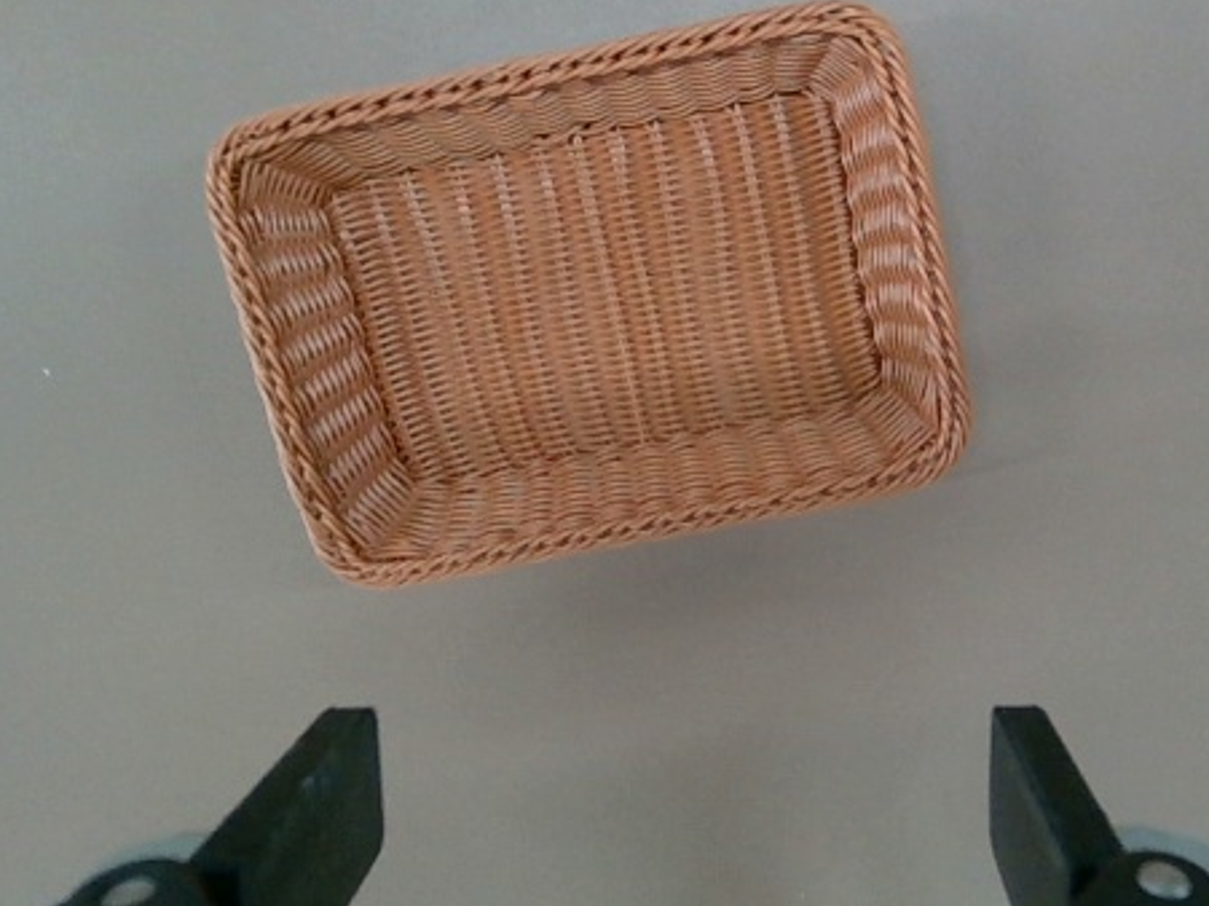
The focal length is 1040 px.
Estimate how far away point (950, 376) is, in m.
0.52
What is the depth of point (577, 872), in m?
0.62
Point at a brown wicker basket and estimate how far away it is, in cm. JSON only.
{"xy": [612, 293], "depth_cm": 56.1}
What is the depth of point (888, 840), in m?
0.62
